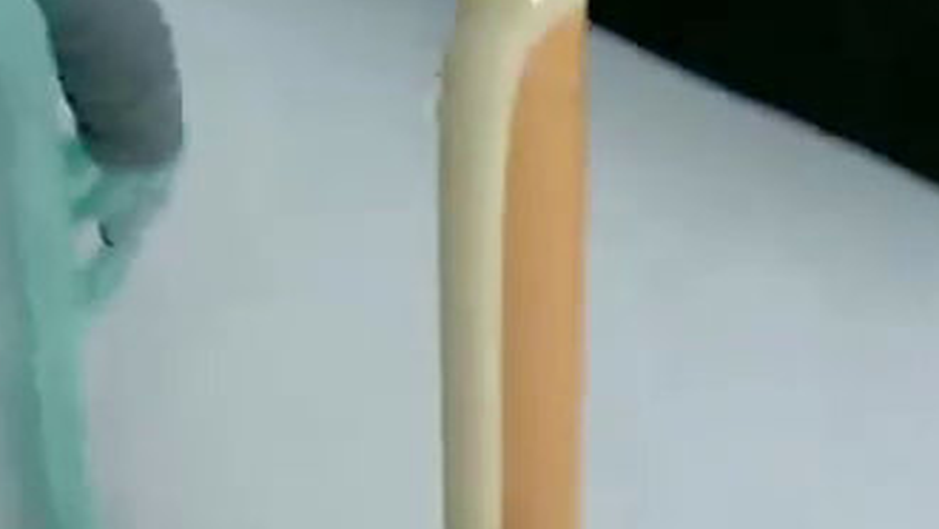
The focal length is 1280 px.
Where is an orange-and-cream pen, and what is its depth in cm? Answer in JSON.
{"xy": [510, 109], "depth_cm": 12.3}
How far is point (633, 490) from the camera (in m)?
0.36
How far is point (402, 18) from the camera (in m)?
0.44
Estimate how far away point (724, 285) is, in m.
0.41
